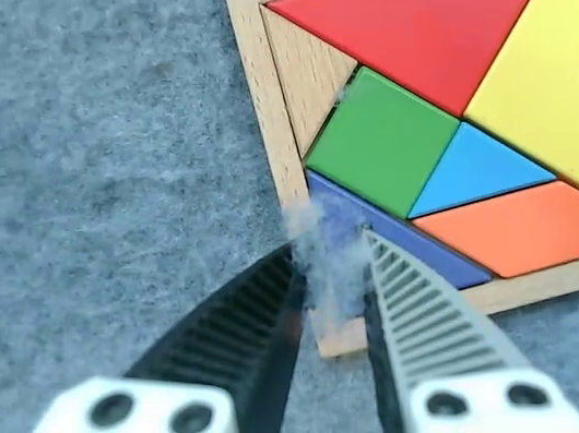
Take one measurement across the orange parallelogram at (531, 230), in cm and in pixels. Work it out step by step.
Actual span ≈ 2.5 cm
Opposite edges: (521, 191), (542, 269)
Span in the image = sqrt((542 - 521)^2 + (269 - 191)^2) = 81 px
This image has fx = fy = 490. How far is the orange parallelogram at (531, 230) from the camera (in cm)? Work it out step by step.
Distance from the camera = focal length * actual span / span in the image = 490 * 2.5 / 81 = 15.1 cm
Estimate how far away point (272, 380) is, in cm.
9.2
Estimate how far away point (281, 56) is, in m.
0.149
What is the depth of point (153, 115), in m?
0.156
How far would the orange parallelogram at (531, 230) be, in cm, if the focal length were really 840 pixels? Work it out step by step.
Distance from the camera = focal length * actual span / span in the image = 840 * 2.5 / 81 = 25.9 cm
